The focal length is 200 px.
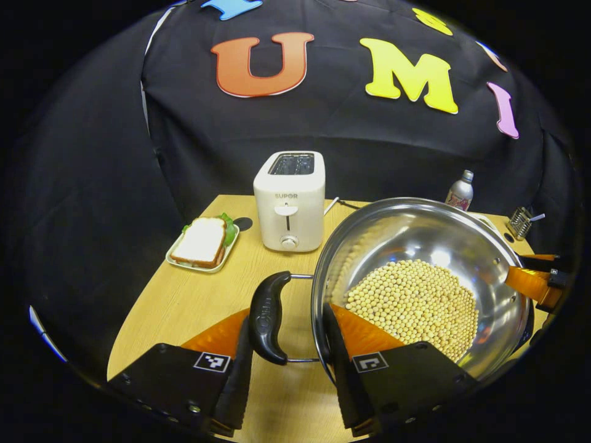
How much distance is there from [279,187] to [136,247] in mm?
593

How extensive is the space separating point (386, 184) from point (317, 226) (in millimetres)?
390

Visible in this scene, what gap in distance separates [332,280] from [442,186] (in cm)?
69.5

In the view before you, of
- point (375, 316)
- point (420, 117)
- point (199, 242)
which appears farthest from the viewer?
point (420, 117)

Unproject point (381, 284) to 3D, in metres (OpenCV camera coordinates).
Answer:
(0.095, 0.078, 0.191)

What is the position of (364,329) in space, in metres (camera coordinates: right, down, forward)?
(0.042, 0.074, 0.098)

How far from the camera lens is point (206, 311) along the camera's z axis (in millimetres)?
260

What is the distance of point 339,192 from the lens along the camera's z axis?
619mm

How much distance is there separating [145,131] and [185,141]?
17.5 cm

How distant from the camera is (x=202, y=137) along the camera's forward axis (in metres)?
0.51

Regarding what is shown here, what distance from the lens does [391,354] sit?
0.06 meters

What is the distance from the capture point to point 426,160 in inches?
20.42

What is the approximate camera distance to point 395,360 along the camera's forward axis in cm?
5.8

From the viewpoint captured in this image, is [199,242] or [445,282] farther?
[199,242]

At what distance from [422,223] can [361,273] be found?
10.6 centimetres

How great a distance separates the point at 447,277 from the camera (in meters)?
0.19

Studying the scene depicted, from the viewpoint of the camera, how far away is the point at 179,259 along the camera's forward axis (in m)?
0.32

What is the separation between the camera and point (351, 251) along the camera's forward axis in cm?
18.9

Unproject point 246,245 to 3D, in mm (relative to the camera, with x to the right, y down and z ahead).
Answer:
(-100, 54, 388)

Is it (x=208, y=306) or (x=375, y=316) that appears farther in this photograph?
(x=208, y=306)

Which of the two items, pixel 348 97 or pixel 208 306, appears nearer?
pixel 208 306

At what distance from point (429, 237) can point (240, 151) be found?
54.9 centimetres

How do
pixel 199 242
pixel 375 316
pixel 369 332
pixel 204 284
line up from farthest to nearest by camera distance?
pixel 199 242, pixel 204 284, pixel 375 316, pixel 369 332
